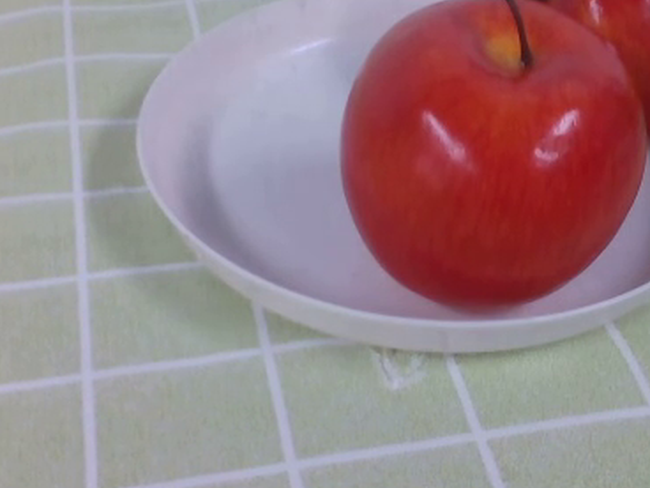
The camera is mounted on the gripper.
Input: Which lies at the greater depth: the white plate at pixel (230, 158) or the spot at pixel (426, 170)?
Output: The white plate at pixel (230, 158).
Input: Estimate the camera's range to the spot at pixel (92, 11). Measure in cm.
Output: 43.3 centimetres.
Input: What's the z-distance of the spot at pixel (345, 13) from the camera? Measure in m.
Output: 0.401 metres.
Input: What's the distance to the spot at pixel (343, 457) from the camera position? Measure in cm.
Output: 26.4 centimetres.
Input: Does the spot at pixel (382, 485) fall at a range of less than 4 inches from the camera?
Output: No.
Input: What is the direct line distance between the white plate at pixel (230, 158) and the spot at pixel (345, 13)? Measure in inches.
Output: 3.3 inches.
